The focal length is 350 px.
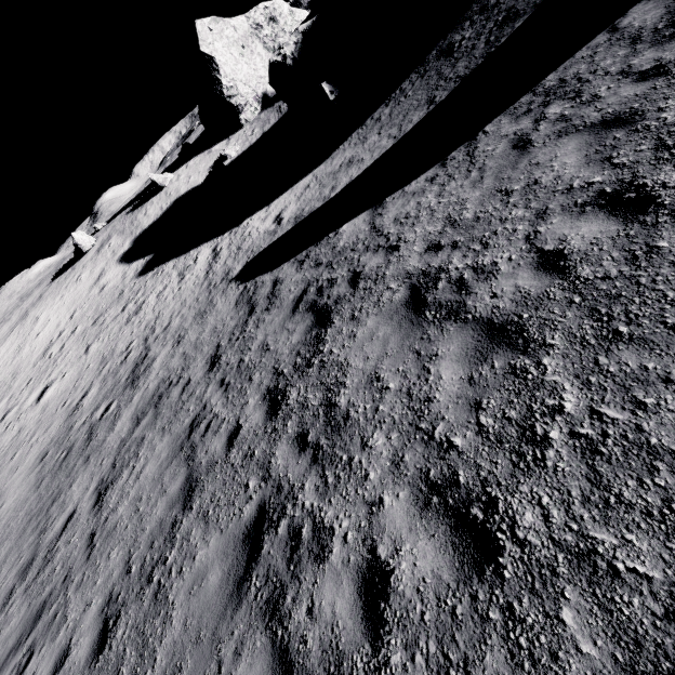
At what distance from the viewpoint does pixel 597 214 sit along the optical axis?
429cm

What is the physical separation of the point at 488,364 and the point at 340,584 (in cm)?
274

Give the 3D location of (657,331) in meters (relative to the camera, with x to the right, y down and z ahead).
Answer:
(2.73, -0.05, 2.96)

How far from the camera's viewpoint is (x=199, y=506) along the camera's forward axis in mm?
5684

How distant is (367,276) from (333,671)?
20.1 ft

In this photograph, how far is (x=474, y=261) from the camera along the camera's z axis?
5.33 meters

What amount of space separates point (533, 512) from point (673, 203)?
3.57 metres

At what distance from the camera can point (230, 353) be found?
31.0 feet

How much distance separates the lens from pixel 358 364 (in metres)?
5.52

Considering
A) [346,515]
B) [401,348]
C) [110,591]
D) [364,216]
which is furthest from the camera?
[364,216]

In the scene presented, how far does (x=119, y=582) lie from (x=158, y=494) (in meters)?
1.45

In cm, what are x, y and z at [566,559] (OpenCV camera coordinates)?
(159, 154, 240)

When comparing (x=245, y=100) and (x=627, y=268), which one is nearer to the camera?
(x=627, y=268)

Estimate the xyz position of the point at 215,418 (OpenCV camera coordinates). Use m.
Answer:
(-2.64, 1.74, 7.50)

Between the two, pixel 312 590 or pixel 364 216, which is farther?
pixel 364 216

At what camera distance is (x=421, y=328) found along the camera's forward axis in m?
5.09

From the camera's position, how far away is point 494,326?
4.21 meters

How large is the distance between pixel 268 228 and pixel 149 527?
518 inches

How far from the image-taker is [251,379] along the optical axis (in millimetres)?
7688

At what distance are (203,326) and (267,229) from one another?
6.17 m

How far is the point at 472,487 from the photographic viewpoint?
124 inches

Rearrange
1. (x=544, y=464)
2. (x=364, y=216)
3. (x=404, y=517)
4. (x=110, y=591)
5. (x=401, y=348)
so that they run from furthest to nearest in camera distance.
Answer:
(x=364, y=216) > (x=110, y=591) > (x=401, y=348) > (x=404, y=517) > (x=544, y=464)
